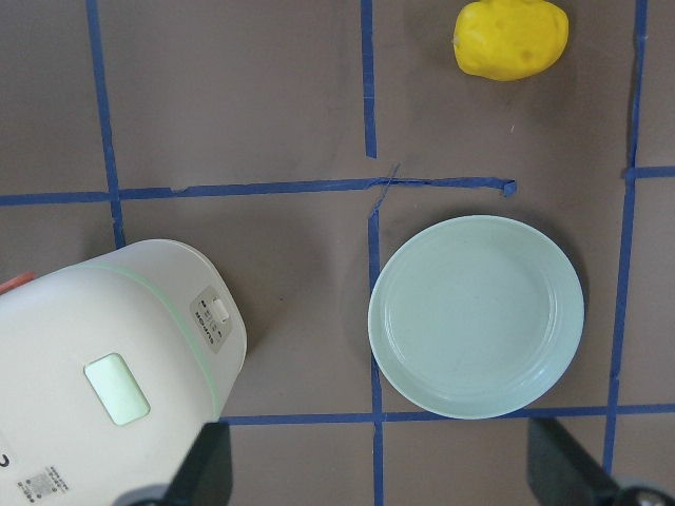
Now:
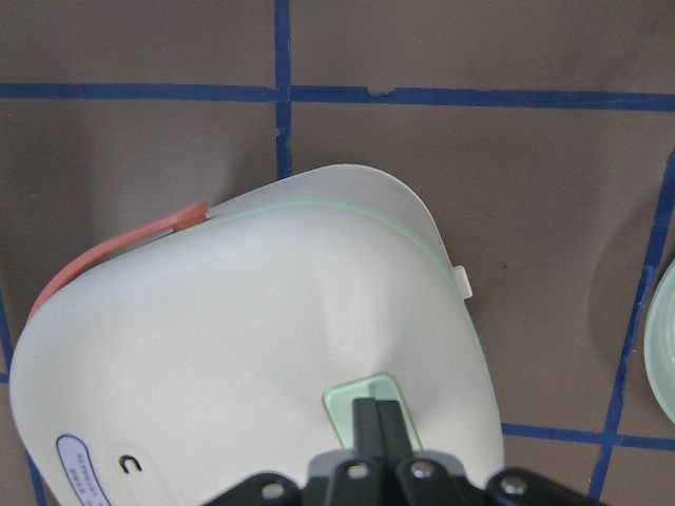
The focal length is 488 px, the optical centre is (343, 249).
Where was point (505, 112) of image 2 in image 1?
[261, 197]
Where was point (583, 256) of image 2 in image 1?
[330, 287]
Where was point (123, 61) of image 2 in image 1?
[1, 181]
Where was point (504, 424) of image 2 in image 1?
[304, 415]
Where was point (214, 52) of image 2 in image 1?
[64, 171]
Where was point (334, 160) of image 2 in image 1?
[154, 236]
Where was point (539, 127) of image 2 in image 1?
[284, 205]
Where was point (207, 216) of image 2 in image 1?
[32, 280]
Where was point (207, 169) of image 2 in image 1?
[66, 249]
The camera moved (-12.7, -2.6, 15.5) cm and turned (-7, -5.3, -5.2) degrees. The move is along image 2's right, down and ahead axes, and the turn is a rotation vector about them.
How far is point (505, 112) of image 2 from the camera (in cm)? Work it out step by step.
In image 1: (261, 197)
Lens distortion: small
Corrected for the turn = (261, 197) rotated by (7, 5.3, 5.2) degrees = (313, 131)
Shift in x = 313 - 505 = -192 px
Pixels from centre = 313 - 343 = -30 px
Depth = (focal length * move right - pixels from centre * move ahead) / shift = (488 * (-12.7) - (-30) * 15.5) / (-192) = (-6197.6 - (-465)) / (-192) = -5732.6 / (-192) = 29.9 cm
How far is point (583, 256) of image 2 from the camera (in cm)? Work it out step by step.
In image 1: (330, 287)
Lens distortion: small
Corrected for the turn = (330, 287) rotated by (7, 5.3, 5.2) degrees = (374, 228)
Shift in x = 374 - 583 = -209 px
Pixels from centre = 374 - 343 = 31 px
Depth = (focal length * move right - pixels from centre * move ahead) / shift = (488 * (-12.7) - 31 * 15.5) / (-209) = (-6197.6 - 480.5) / (-209) = -6678.1 / (-209) = 32.0 cm
